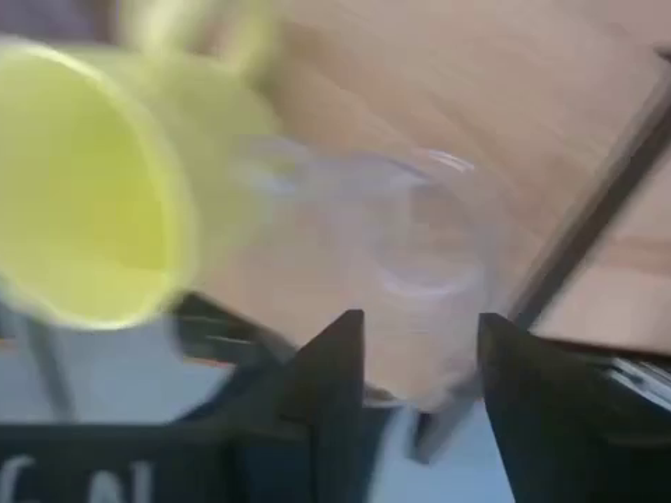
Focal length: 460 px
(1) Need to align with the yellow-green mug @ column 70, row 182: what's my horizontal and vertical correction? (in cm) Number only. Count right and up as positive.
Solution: -12.6, 2.1
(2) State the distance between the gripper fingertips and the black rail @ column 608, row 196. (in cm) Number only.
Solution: 9.5
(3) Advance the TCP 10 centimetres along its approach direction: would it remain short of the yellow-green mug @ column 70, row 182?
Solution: no
